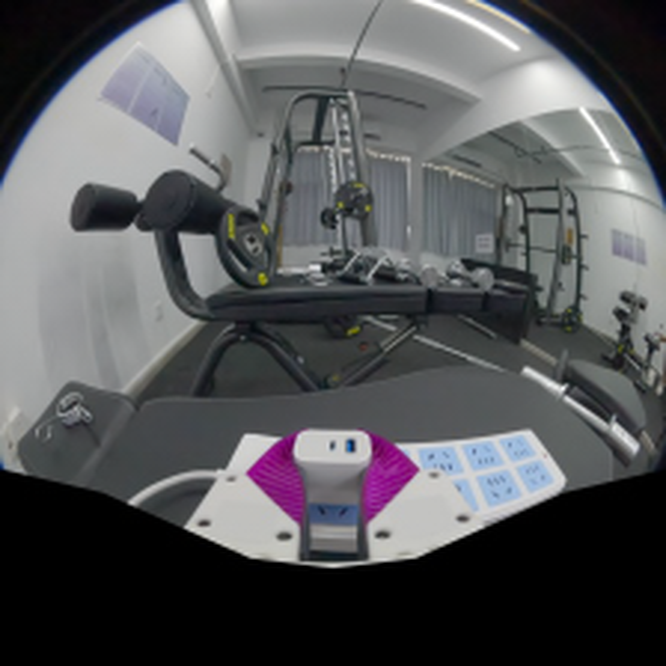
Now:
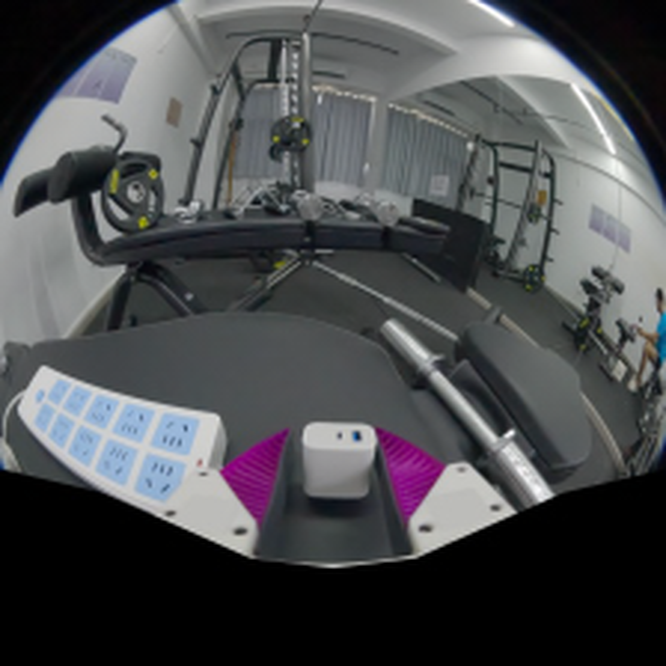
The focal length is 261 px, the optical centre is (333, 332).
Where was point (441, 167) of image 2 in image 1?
[476, 223]
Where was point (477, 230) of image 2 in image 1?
[525, 283]
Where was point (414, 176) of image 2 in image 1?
[453, 236]
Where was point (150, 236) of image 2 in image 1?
[282, 294]
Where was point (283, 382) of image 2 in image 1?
[520, 409]
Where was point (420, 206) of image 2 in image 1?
[468, 266]
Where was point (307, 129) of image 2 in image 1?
[369, 195]
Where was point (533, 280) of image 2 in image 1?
[572, 321]
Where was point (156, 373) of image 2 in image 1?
[432, 420]
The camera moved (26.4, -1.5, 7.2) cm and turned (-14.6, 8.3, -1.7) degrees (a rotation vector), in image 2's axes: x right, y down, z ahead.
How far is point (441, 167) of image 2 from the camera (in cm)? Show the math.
Match in image 1: (476, 223)
Lens distortion: too large to triangulate
Estimated depth ≈ 391.9 cm
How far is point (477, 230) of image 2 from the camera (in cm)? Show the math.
Match in image 1: (525, 283)
Lens distortion: too large to triangulate
Estimated depth ≈ 184.0 cm
